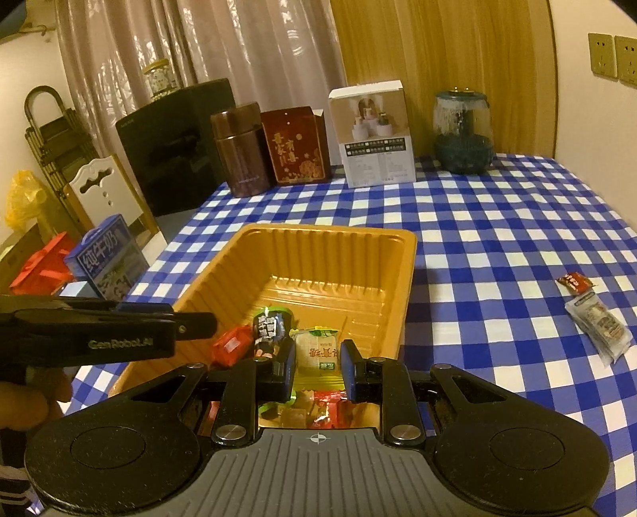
Compared with pixel (233, 429), pixel (456, 80) is farther from the lens by 429 mm.
Looking through the camera, pixel (102, 79) is about 1221 mm away.
The segment joining pixel (451, 87) and pixel (263, 251) has a length of 531 mm.
From the viewpoint of this photo, pixel (208, 51) is 1163 mm away.
Pixel (102, 79) and pixel (456, 80) are 2018 mm apart.
The straight-line distance between pixel (302, 325) and pixel (233, 429) is 258 mm.
